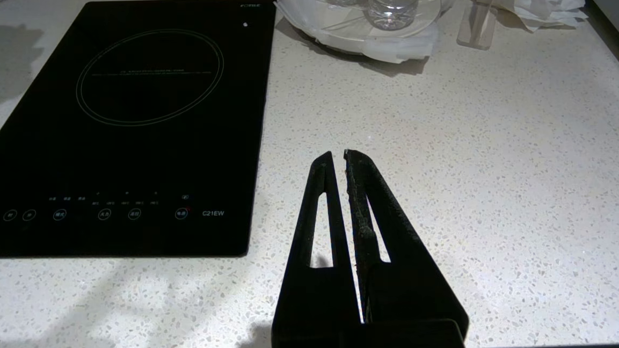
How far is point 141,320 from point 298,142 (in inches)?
8.93

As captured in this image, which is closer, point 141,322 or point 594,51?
point 141,322

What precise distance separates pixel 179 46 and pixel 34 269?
1.054ft

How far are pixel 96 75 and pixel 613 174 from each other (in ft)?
2.051

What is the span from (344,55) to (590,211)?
33.4 centimetres

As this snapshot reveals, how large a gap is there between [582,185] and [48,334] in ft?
1.693

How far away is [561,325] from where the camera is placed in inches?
10.93

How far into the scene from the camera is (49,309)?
0.300m

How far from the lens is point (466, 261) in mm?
310

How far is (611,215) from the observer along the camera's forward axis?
1.084 ft

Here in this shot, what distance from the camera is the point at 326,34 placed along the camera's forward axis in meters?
0.442

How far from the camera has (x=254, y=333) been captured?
0.284 m

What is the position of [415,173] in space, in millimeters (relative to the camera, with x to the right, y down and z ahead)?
(112, 0, 364)

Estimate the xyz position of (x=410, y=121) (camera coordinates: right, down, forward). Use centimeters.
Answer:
(11.9, -6.2, 40.5)

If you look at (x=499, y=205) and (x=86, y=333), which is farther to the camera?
(x=499, y=205)

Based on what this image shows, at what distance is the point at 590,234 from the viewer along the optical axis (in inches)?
12.60

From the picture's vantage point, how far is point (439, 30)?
1.628 ft

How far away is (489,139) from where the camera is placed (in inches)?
15.24

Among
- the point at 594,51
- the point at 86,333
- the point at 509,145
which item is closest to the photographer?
the point at 86,333

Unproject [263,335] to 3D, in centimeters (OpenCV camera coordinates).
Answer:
(-3.8, 13.1, 28.3)

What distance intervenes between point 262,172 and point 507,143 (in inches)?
10.81

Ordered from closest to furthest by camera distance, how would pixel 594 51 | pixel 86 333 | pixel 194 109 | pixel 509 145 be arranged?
pixel 86 333
pixel 509 145
pixel 194 109
pixel 594 51

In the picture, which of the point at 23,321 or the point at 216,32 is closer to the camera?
the point at 23,321
